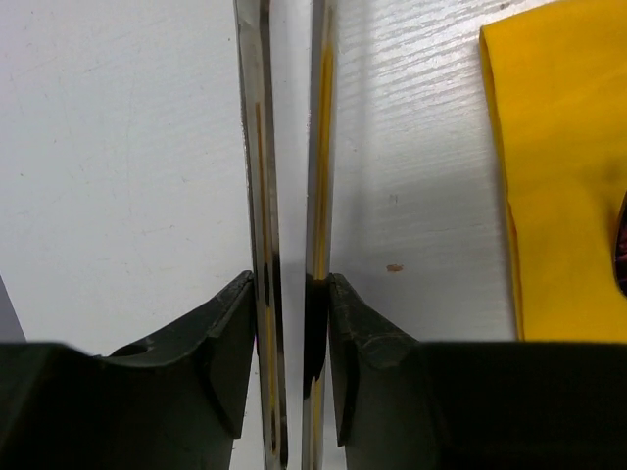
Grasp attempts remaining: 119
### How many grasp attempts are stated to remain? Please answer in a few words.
119 grasp attempts

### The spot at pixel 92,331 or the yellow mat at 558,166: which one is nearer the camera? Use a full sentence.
Between the spot at pixel 92,331 and the yellow mat at 558,166, the lens is nearest to the yellow mat at 558,166.

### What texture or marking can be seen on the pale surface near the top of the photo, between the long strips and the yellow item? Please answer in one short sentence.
The pale surface shows faint, roughly parallel lines resembling wood grain.

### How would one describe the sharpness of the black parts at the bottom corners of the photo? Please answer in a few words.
Somewhat soft and blurred.

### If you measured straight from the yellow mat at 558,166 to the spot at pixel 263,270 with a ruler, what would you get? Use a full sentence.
A straight line from the yellow mat at 558,166 to the spot at pixel 263,270 would be 11.9 cm long.

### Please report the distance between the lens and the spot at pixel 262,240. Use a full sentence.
The camera sees the spot at pixel 262,240 at a depth of 17.1 cm.

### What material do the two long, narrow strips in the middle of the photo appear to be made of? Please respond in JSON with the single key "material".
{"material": "metal"}

